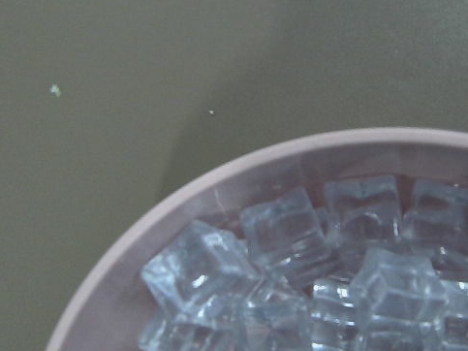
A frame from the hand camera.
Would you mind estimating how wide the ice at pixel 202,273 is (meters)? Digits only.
0.037
